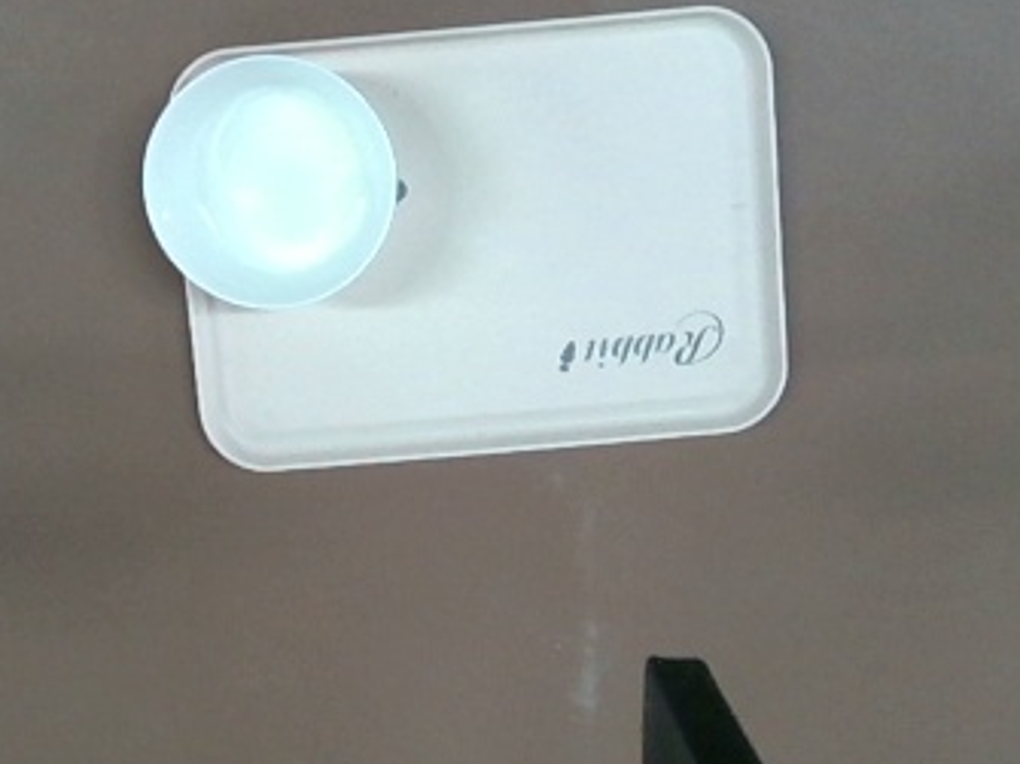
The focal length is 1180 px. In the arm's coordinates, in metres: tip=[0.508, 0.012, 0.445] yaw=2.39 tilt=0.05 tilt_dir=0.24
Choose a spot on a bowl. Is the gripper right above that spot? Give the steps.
Bowl: pixel (266, 165)
Going straight down, the gripper lands at: (378, 257)
Error right in the picture: about -0.055 m
Error up in the picture: about 0.043 m
Picture right, in the arm's axes = (cos(yaw), sin(yaw)) = (cos(2.39), sin(2.39)) = (-0.731, 0.683)
Picture up, in the arm's axes = (-sin(yaw), cos(yaw)) = (-0.683, -0.731)
Move = error right * picture right + error up * picture up = -0.055 * (-0.731, 0.683) + 0.043 * (-0.683, -0.731) = (0.011, -0.069) m
Target = tip + move = (0.508, 0.012) + (0.011, -0.069) = (0.519, -0.057) m
Distance to move = sqrt(0.011^2 + (-0.069)^2) = 0.070 m
Lined up (within 0.02 m)? 0.070 >= 0.02, so no
